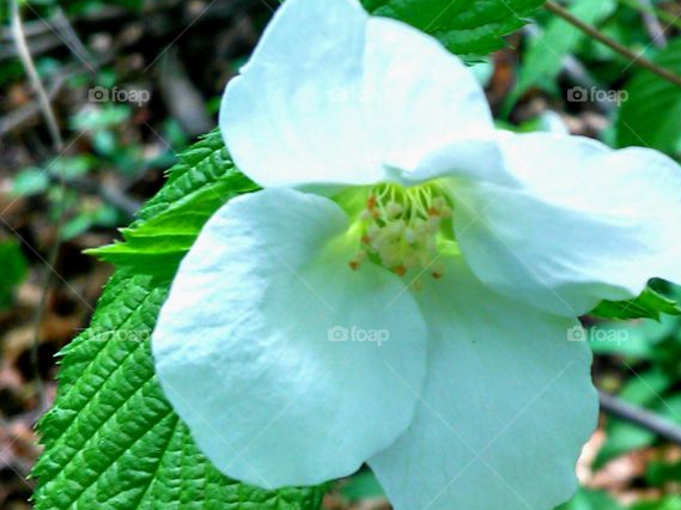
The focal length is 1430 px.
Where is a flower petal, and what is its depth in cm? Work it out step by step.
Position in the image: (289, 342)
Edge pixels: (239, 196), (328, 478)
Apparent span = √((328 - 239)² + (478 - 196)²) = 296 px
True span ≈ 2.3 cm
Depth = focal length × true span / apparent span = 1430 × 2.3 / 296 = 11.1 cm
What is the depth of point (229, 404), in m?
0.111
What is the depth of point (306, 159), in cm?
11.2
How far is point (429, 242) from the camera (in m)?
0.124
